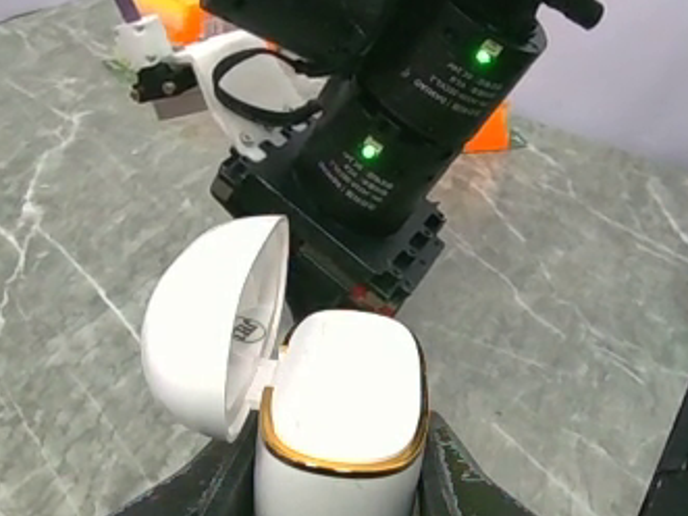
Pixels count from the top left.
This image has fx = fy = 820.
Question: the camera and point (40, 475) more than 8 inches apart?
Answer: yes

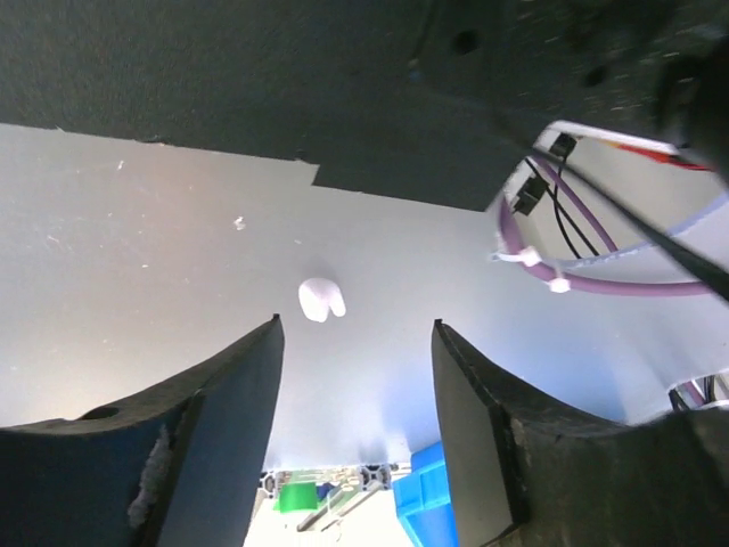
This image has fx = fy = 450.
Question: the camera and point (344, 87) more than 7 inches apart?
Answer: no

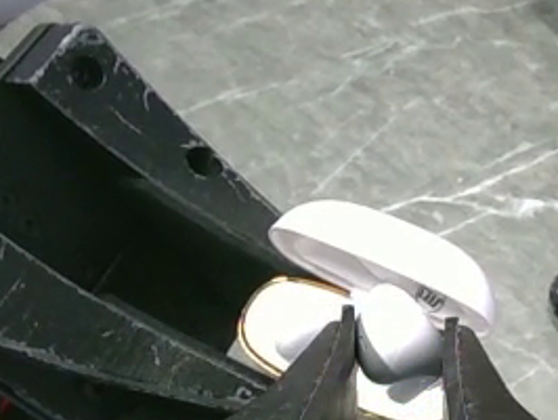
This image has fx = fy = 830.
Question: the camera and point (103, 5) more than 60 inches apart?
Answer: no

